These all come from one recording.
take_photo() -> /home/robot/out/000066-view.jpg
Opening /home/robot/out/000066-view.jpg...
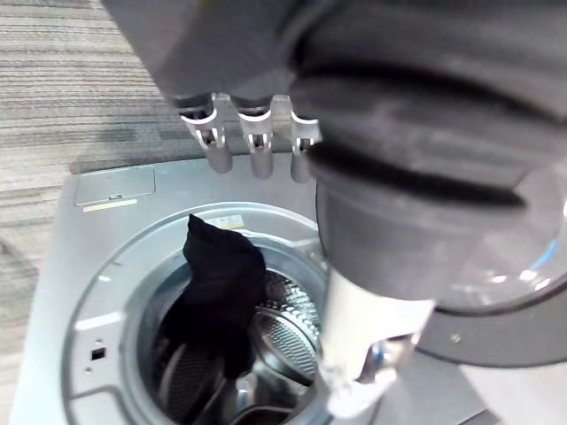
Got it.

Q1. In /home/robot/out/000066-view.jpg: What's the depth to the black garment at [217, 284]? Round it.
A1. 43 cm

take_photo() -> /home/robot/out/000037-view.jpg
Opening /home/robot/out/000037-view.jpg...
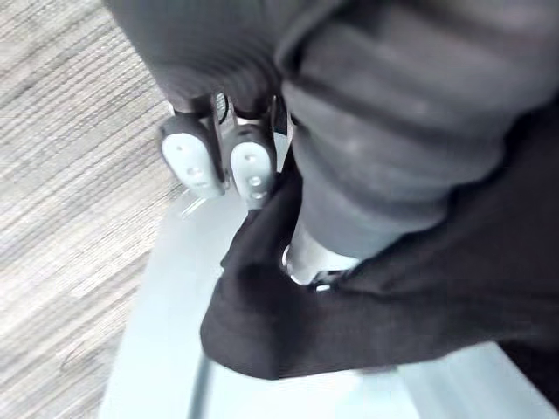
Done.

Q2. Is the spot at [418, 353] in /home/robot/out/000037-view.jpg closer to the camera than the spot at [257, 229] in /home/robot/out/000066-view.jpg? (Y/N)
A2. Y

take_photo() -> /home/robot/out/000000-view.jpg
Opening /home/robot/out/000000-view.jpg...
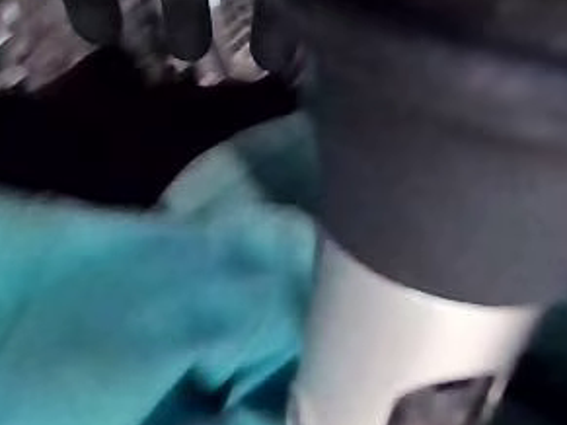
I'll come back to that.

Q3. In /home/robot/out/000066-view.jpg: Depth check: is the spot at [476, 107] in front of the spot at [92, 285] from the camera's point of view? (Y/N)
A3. Y

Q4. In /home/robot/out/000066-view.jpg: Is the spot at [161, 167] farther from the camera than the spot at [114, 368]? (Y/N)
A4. Y

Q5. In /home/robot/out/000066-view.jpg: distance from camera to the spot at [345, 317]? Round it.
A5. 11 cm

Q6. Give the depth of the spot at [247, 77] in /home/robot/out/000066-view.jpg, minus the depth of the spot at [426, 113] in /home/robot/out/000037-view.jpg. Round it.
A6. 3 cm

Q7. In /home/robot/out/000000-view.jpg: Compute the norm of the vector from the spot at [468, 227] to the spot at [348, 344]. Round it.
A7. 2 cm

